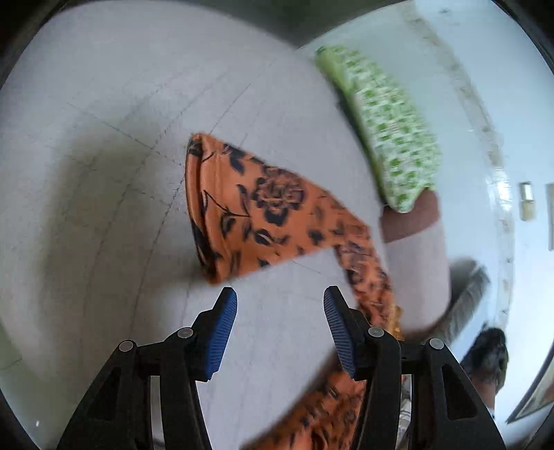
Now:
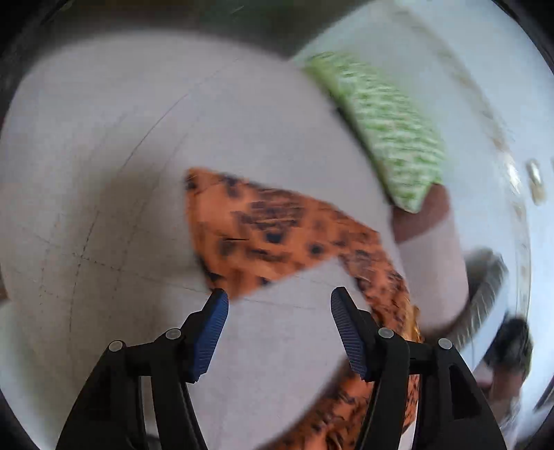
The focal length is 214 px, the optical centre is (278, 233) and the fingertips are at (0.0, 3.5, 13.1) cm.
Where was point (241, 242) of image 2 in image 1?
[243, 218]
